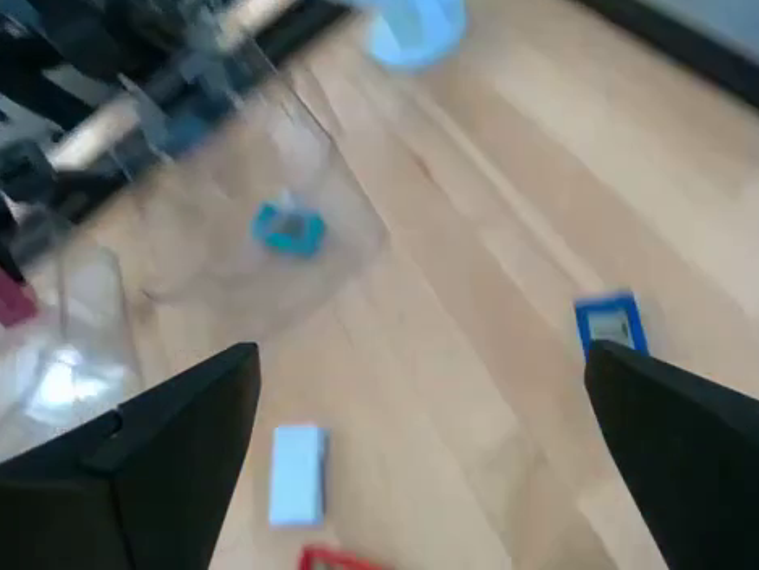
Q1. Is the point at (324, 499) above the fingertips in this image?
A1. no

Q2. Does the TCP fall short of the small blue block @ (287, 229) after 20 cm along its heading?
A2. yes

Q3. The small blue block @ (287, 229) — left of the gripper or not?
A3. yes

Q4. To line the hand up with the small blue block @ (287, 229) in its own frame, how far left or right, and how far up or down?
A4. left 9.4 cm, then down 6.9 cm

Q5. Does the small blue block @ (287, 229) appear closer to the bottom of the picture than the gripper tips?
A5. no

